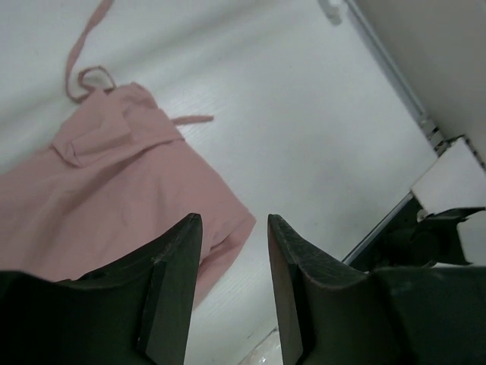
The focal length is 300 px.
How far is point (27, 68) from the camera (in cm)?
37.2
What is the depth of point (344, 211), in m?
0.494
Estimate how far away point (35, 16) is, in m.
0.385
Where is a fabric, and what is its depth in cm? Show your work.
Position in the image: (118, 176)
Edges: (56, 134), (243, 241)
Size in the image = √((243 − 56)² + (241 − 134)²) = 215 px
Real size ≈ 24.2 cm
Depth = focal length × real size ÷ size in the image = 300 × 24.2 ÷ 215 = 33.8 cm
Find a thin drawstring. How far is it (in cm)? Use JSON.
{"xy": [92, 24], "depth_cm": 40.7}
